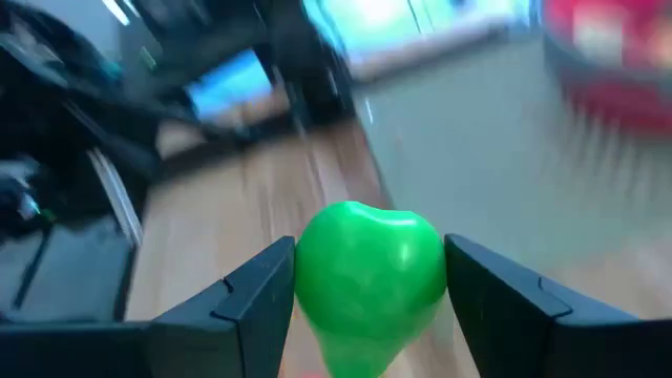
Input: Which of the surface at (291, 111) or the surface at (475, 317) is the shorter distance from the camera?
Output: The surface at (475, 317)
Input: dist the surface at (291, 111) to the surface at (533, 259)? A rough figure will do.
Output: About 18 inches
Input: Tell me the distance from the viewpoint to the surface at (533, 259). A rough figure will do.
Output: About 14 inches
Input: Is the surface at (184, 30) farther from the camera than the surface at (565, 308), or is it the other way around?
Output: The surface at (184, 30)
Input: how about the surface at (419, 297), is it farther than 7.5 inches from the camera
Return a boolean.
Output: False
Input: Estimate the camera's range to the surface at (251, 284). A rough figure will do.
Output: About 3 inches
